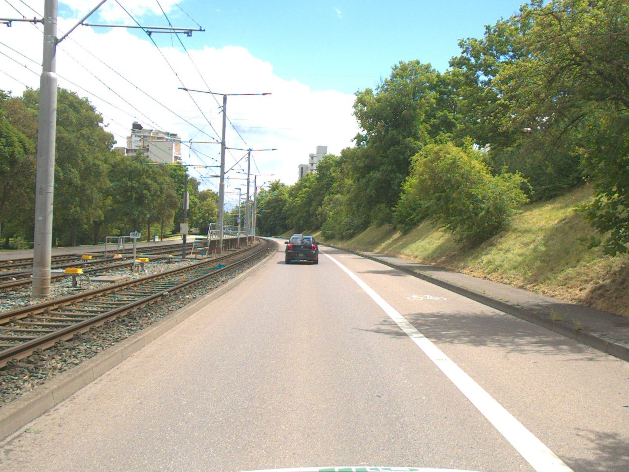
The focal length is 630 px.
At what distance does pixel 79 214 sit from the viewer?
48140 millimetres

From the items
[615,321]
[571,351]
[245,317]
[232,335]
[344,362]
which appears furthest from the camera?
[245,317]

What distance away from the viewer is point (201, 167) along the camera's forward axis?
148 ft

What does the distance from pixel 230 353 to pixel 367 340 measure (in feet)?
7.42

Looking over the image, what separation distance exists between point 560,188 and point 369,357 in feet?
79.0

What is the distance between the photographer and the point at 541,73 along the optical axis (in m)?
12.7

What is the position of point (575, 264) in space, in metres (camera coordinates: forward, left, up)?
(16.20, -6.75, -0.72)

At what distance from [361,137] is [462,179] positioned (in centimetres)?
3318

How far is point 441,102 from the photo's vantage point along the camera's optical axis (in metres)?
64.2

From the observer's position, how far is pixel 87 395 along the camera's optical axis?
5998 millimetres

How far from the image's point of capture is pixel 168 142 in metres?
45.0

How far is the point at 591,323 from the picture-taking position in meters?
10.1

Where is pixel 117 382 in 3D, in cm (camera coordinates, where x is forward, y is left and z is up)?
(654, 200, -142)

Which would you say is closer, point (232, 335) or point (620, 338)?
point (620, 338)

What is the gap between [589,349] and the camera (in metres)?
8.69

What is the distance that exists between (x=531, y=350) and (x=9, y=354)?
6.85 m

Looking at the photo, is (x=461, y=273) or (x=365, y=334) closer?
(x=365, y=334)

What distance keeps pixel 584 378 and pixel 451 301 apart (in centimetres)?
814

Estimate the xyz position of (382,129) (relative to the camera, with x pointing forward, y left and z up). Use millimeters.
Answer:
(54709, -5884, 8723)

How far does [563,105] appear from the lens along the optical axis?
12.9 metres

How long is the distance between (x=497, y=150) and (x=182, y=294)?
31617 millimetres

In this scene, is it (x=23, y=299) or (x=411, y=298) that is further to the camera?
(x=411, y=298)

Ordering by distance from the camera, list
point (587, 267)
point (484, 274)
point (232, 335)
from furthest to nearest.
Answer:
point (484, 274) > point (587, 267) > point (232, 335)
